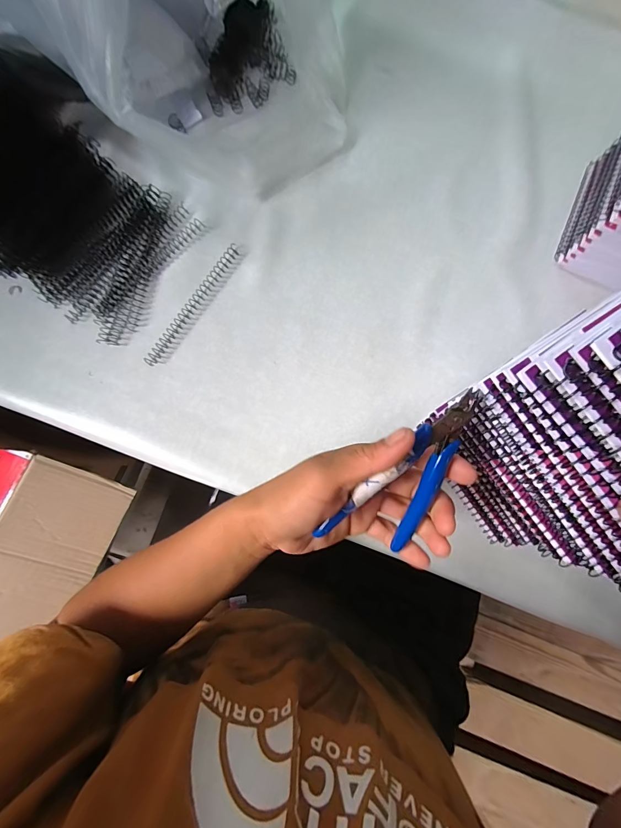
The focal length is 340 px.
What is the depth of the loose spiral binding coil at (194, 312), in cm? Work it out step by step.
Edges: (239, 249), (151, 366)
Real span ≈ 15.6 cm
Apparent span = sqrt((239 - 151)^2 + (366 - 249)^2) = 146 px
Depth = focal length * real span / apparent span = 340 * 15.6 / 146 = 36.3 cm
